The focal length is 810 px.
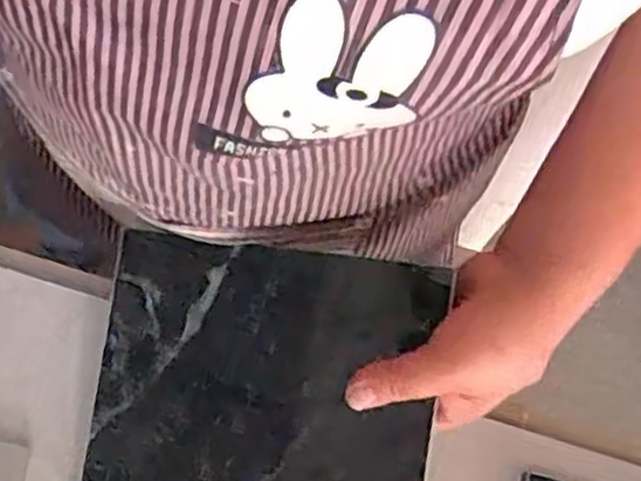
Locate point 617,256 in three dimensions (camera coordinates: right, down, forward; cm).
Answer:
(14.7, 0.9, 43.0)

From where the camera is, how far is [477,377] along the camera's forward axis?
0.422m

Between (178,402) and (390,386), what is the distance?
0.122 meters

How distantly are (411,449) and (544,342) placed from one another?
9.0 centimetres

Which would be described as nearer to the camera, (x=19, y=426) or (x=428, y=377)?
(x=428, y=377)

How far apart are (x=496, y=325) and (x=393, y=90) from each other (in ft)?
0.599

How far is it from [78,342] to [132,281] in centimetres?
6.4

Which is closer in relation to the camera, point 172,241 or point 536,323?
point 536,323

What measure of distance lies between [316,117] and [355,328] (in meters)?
0.180

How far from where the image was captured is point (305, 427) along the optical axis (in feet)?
1.480

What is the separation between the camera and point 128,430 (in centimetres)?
45.7

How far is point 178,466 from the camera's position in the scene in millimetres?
451

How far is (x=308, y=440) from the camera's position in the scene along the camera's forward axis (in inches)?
17.71

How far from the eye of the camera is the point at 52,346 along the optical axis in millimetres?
495

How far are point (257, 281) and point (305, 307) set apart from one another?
31mm

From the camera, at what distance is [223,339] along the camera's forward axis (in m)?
0.462

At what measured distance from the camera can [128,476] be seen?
1.479ft

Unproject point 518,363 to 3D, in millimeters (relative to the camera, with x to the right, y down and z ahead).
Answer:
(98, 62, 420)

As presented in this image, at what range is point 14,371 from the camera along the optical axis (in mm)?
487

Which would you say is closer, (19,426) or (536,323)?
(536,323)

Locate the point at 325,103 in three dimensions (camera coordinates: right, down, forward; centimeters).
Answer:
(0.1, -5.0, 30.0)
